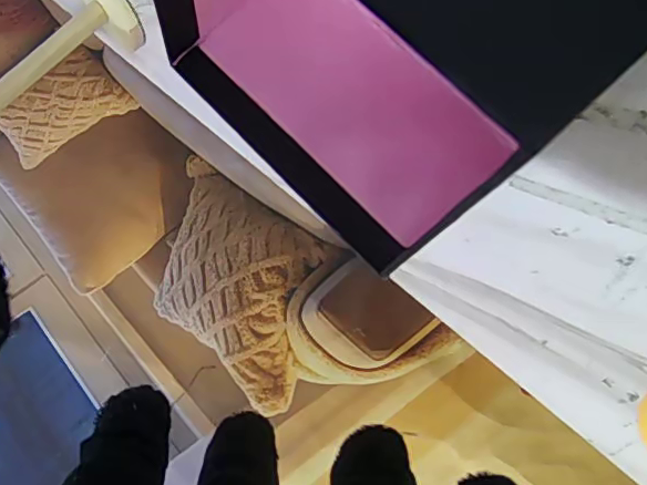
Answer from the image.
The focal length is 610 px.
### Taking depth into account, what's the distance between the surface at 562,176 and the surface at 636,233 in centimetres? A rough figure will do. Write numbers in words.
Three centimetres

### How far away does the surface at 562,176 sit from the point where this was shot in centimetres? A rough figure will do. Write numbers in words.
Twenty-six centimetres

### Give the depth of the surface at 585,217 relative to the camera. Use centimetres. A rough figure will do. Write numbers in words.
Twenty-seven centimetres

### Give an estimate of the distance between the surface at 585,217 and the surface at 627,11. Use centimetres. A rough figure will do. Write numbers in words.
Fourteen centimetres

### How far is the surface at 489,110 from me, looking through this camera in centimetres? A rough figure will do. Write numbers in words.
Thirteen centimetres

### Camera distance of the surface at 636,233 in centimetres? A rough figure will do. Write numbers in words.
Twenty-six centimetres

